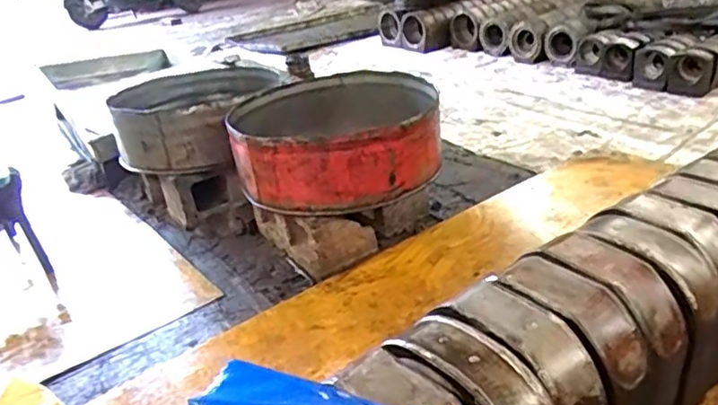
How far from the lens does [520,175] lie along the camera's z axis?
187.9cm

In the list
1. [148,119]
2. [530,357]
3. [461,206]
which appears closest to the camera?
[530,357]

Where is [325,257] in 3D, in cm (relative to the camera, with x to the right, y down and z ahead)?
(-8.5, 13.8, 150.7)

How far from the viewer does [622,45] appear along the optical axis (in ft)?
8.339

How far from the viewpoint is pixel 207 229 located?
178.3 cm

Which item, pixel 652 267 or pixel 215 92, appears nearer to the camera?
pixel 652 267

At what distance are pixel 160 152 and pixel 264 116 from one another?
0.303m

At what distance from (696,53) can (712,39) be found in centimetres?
23.1

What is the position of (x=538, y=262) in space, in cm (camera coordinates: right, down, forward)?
(28.5, 9.6, 95.2)

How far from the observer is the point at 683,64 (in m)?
2.360

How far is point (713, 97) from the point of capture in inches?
92.93

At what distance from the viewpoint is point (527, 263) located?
96.1 centimetres

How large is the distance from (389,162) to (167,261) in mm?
670

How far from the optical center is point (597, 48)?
265.8cm

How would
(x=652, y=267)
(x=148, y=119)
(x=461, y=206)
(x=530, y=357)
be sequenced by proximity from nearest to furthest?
(x=530, y=357) → (x=652, y=267) → (x=148, y=119) → (x=461, y=206)

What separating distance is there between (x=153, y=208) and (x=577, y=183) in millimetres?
1293

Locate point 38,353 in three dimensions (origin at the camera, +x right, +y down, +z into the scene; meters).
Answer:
(-0.711, 0.334, 1.323)

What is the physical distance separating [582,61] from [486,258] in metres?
1.578

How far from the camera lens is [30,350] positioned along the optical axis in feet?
4.360

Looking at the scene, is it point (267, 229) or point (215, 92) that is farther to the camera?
point (215, 92)

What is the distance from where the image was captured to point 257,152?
4.541 ft

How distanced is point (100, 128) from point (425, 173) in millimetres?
1762

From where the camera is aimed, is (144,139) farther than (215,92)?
No
